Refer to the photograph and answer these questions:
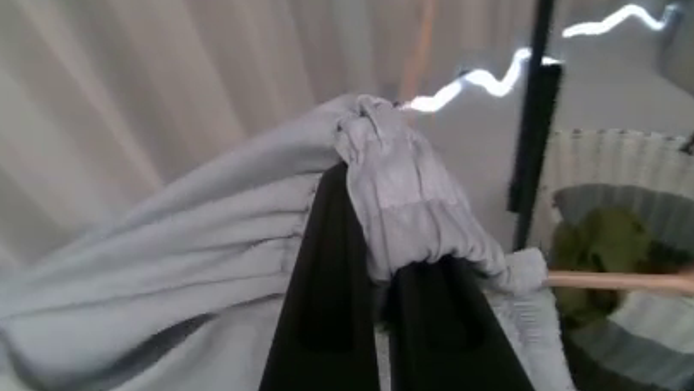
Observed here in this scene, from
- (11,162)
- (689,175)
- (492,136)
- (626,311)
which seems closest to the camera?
(626,311)

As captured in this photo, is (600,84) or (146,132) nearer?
(146,132)

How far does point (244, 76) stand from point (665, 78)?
48.35 inches

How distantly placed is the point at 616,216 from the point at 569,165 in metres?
0.27

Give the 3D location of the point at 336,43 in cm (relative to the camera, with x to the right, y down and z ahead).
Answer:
(-2.7, -36.9, 135.7)

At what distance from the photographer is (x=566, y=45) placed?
1732 mm

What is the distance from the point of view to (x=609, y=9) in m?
1.71

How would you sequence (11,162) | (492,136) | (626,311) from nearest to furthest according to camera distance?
(626,311) → (11,162) → (492,136)

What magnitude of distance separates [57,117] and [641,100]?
1.54 m

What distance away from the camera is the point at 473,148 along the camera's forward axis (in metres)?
1.60

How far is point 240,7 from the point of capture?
3.910 ft

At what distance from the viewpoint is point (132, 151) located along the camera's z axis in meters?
1.34

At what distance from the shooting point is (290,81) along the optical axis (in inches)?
54.37

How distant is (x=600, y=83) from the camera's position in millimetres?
1689

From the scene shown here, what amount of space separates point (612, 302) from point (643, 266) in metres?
0.07

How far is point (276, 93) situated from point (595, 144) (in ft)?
2.45

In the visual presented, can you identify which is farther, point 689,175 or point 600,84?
point 600,84

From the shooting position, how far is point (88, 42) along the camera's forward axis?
1095 millimetres

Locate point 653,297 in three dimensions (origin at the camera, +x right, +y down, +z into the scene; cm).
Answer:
(44.1, 14.7, 82.5)

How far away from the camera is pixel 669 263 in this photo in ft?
3.85

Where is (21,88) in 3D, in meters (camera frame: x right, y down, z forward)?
(-0.667, -0.220, 1.101)

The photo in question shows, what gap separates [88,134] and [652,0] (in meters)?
1.69
